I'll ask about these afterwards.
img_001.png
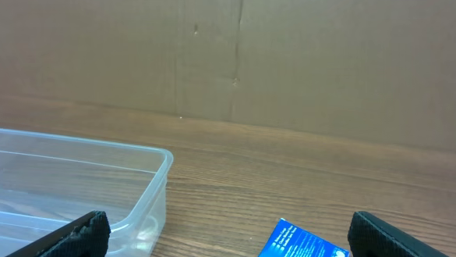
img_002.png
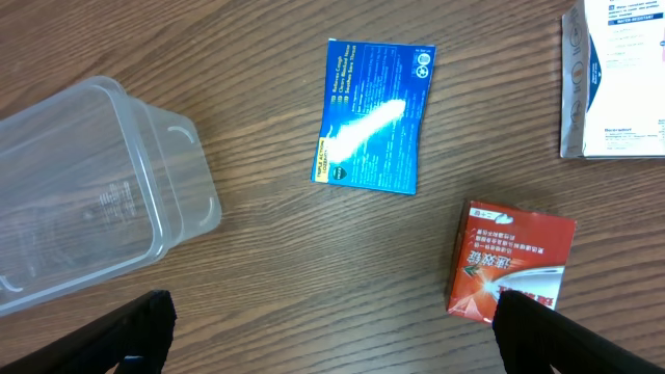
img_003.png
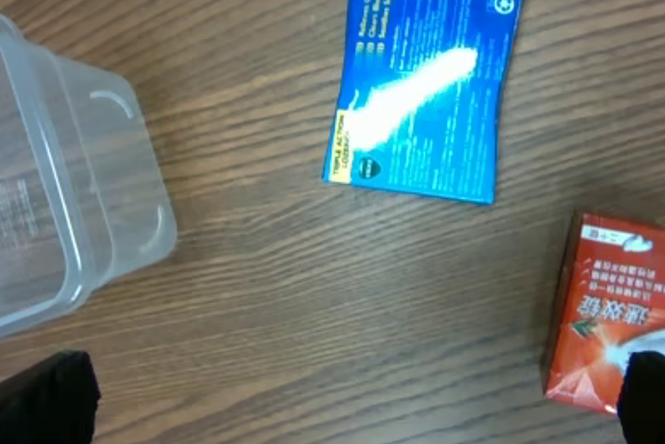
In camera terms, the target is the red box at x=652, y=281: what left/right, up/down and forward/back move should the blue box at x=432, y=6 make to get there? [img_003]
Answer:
right 92 millimetres, down 124 millimetres, back 18 millimetres
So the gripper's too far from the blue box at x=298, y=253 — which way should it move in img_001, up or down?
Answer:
down
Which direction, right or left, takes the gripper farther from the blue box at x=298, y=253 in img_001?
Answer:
left
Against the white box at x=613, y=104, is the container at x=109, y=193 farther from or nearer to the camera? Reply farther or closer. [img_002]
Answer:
farther
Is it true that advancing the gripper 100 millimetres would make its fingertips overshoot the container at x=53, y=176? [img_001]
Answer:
no
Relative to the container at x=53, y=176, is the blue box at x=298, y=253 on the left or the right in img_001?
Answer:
right
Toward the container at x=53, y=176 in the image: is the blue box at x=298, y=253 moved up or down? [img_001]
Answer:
up
